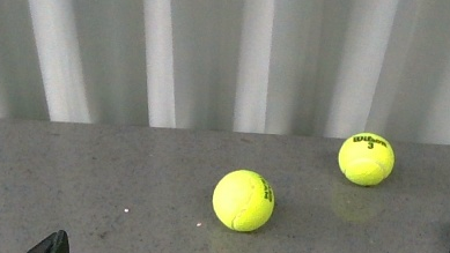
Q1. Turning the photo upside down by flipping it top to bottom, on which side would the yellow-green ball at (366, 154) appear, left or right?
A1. Right

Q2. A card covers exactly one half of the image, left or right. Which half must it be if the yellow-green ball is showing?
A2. Left

